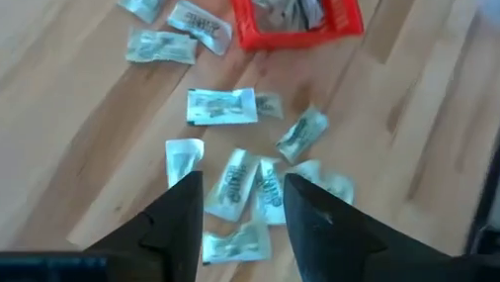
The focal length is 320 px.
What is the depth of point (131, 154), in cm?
26.7
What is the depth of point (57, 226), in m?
0.24
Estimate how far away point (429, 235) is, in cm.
34.5
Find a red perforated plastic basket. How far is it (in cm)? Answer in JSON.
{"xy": [340, 4], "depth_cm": 30.8}
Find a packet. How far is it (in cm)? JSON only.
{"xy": [217, 107], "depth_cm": 28.7}
